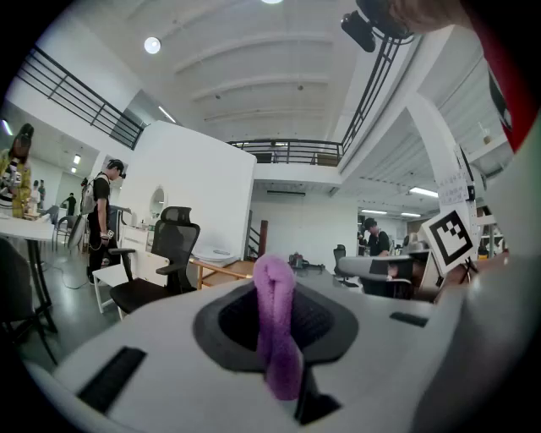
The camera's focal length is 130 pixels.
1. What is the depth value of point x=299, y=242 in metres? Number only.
3.89
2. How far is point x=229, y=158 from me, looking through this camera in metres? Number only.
1.63
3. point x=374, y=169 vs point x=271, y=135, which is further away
point x=271, y=135
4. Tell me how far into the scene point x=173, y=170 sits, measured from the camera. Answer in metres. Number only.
1.74
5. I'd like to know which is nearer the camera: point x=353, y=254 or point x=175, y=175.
point x=175, y=175
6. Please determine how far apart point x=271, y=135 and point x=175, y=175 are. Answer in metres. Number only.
5.53
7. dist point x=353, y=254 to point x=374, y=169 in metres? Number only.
2.63
